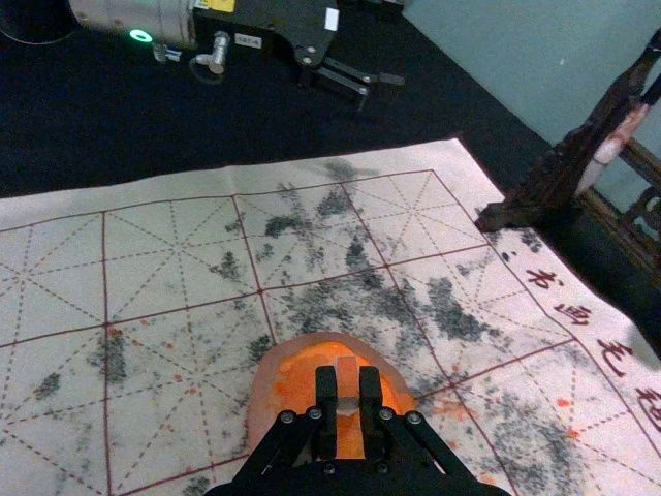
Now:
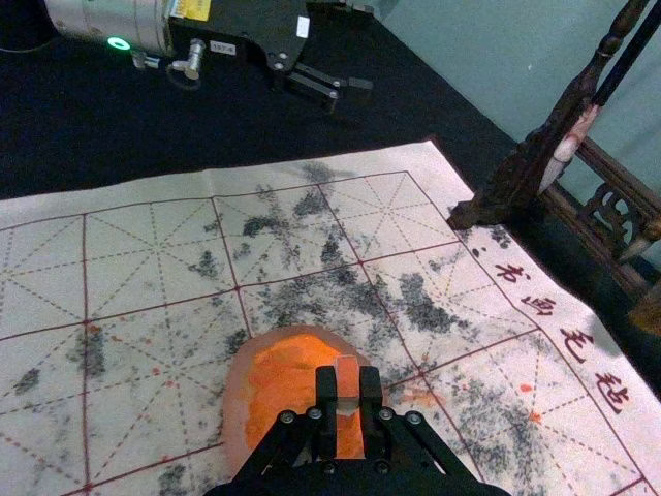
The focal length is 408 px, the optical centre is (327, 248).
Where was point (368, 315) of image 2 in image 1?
[395, 322]
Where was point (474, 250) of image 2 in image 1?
[504, 254]
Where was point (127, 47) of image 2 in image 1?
[149, 39]
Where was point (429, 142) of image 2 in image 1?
[455, 140]
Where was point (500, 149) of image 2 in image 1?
[530, 148]
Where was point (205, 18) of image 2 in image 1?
[230, 9]
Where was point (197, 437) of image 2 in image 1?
[221, 448]
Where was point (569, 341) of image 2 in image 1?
[607, 353]
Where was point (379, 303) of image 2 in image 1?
[406, 309]
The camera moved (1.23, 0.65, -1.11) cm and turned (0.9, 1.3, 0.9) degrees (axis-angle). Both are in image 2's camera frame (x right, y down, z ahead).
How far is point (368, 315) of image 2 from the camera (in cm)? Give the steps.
Same point in image 1: (395, 322)
Lens distortion: small
Corrected for the turn = (395, 322) rotated by (-0.9, -1.3, -0.9) degrees = (387, 327)
Disparity in x = 387 - 368 = 19 px
Pixels from centre = 387 - 327 = 60 px
Depth = (focal length * move right - pixels from centre * move ahead) / disparity = (408 * 1.23 - 60 * (-1.11)) / 19 = (501.84 - (-66.6)) / 19 = 568.44 / 19 = 29.9 cm
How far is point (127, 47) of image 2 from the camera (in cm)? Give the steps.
Same point in image 1: (149, 39)
Lens distortion: small
Corrected for the turn = (149, 39) rotated by (-0.9, -1.3, -0.9) degrees = (136, 48)
Disparity in x = 136 - 127 = 9 px, too small to triangulate
Depth by eye ≈ 28.9 cm
